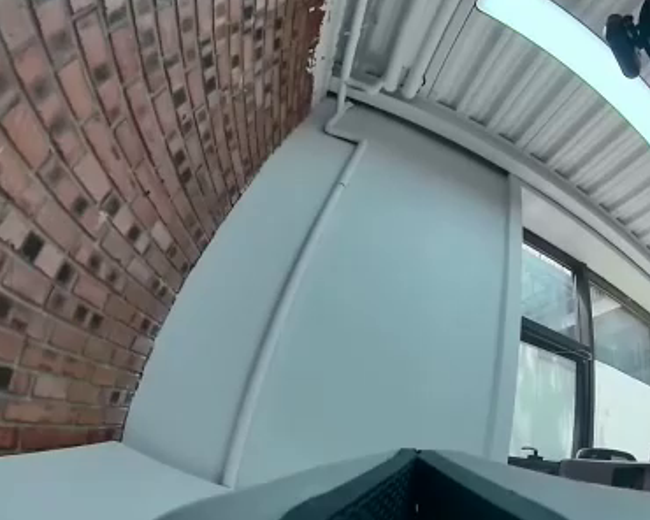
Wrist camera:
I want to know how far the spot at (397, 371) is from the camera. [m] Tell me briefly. Approximately 0.87 metres.
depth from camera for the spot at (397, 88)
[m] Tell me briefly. That's 1.47 metres.
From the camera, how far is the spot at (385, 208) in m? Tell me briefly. Depth: 1.25 metres.
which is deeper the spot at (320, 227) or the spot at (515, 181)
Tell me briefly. The spot at (515, 181) is more distant.
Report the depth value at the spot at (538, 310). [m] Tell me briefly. Close to 1.37 metres.
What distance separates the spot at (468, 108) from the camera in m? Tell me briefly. 1.51 metres, roughly.
